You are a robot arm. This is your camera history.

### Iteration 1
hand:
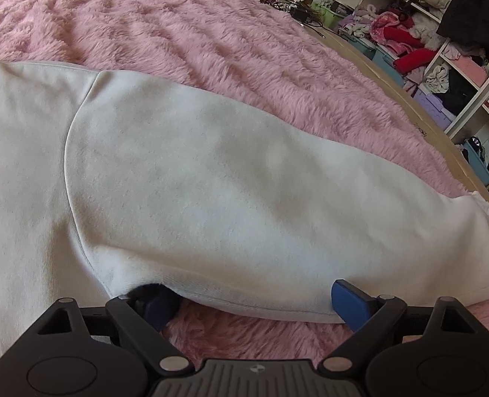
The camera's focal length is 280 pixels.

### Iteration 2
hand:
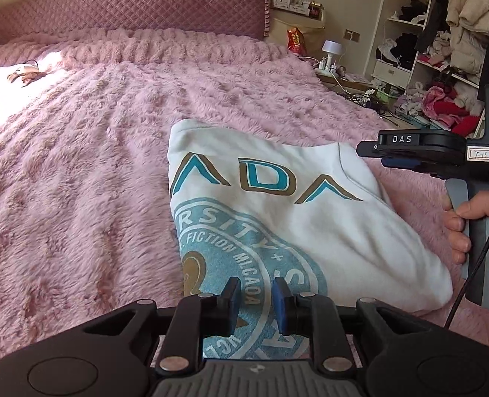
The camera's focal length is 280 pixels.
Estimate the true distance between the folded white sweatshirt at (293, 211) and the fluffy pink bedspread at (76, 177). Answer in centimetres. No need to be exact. About 27 centimetres.
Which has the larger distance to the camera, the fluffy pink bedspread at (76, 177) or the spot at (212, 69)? The spot at (212, 69).
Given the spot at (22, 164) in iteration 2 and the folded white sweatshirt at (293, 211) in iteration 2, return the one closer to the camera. The folded white sweatshirt at (293, 211) in iteration 2.
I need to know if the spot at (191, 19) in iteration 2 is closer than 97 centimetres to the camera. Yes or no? No.
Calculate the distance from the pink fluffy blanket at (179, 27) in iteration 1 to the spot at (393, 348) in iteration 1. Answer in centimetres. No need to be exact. About 46 centimetres.
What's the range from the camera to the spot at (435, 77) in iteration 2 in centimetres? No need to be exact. About 179 centimetres.
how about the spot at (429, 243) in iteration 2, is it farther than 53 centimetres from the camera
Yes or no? No.
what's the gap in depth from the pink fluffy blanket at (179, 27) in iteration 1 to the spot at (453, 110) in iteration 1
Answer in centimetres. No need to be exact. About 88 centimetres.
